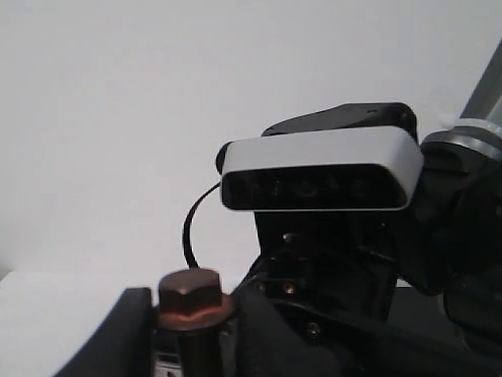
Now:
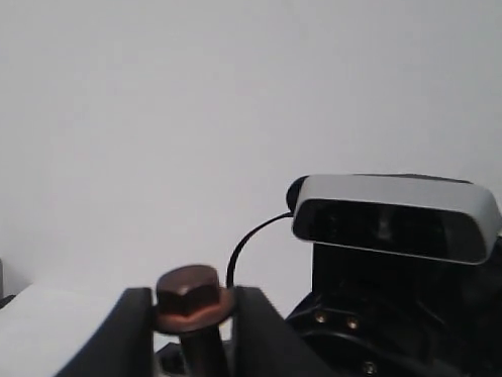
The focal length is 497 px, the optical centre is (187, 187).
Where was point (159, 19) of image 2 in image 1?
out of view
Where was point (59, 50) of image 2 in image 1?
[1, 27]
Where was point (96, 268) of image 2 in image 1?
[74, 245]
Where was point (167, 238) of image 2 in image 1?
[140, 205]
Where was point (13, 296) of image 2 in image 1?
out of view
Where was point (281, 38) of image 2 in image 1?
out of view
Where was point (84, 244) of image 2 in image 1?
[58, 223]
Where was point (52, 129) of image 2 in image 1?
[7, 111]
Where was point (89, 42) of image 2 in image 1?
[32, 16]
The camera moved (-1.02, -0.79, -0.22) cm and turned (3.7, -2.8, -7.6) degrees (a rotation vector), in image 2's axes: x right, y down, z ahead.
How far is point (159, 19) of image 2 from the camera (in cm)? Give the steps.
Same point in image 1: out of view, so can't triangulate
Estimated depth ≈ 74.6 cm
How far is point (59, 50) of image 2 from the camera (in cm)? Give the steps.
Same point in image 1: (1, 27)
Lens distortion: small
With the camera's turn undone = (1, 27) rotated by (-3.7, 2.8, 7.6) degrees = (51, 43)
Shift in x = 51 - 59 = -8 px, too small to triangulate
Estimated depth ≈ 79.6 cm
